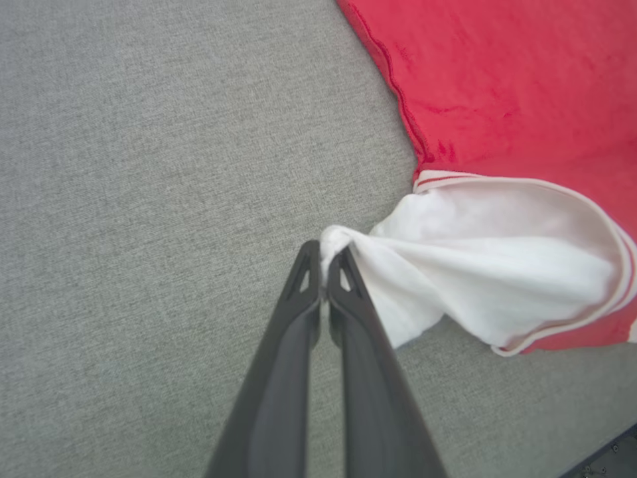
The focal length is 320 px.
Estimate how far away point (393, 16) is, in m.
0.20
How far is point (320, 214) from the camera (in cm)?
16.3
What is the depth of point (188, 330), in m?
0.14
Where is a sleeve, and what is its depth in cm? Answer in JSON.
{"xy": [485, 265], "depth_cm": 11.0}
